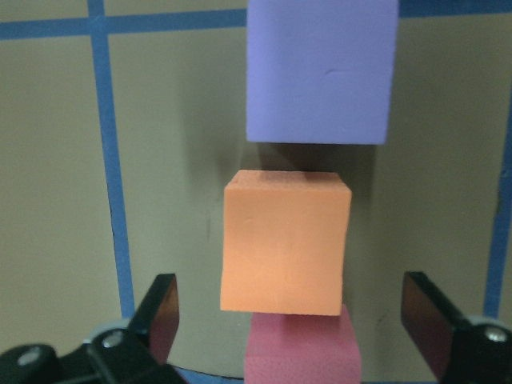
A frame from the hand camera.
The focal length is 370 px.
Is the orange block @ 286,218 too wide to fit in the gripper, which opens to 40 mm? Answer yes or no.

Yes.

is the purple block @ 321,56 down or up from the pinkish-red block @ 292,348 in the frame

Up.

Which 3D move takes the pinkish-red block @ 292,348 to the orange block @ 286,218, stated as camera left/right, up/down and forward/back distances? (Unit: mm)

Left: 5 mm, then up: 71 mm, then back: 24 mm.

